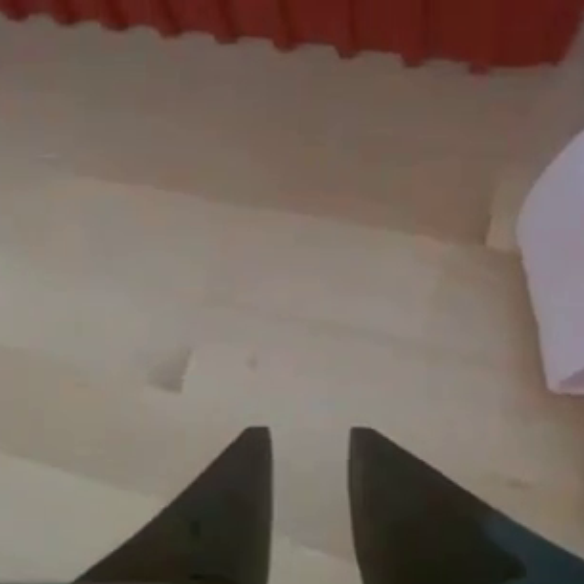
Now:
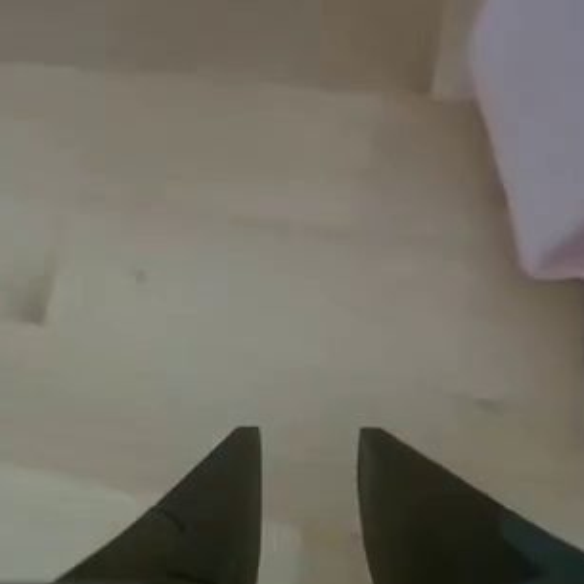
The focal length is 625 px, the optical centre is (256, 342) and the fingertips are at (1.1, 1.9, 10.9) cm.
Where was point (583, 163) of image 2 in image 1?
out of view
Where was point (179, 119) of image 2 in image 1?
[291, 247]
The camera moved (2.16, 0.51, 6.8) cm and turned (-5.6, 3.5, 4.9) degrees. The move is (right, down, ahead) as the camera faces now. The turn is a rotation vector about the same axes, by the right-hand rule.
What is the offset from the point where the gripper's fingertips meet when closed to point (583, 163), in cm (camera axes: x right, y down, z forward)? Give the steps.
In image 1: out of view, so can't triangulate
Depth by eye ≈ 14.8 cm
Right of the camera = (x - centre x) * depth / focal length = (583 - 256) * 14.8 / 625 = 7.7 cm
Down from the camera = (y - centre y) * depth / focal length = (163 - 342) * 14.8 / 625 = -4.2 cm
From the fingertips = (right, down, depth) - fingertips = (7.7, -4.2, 14.8) - (1.1, 1.9, 10.9) = (6.6, -6.1, 3.9) cm
Between the fingers? no
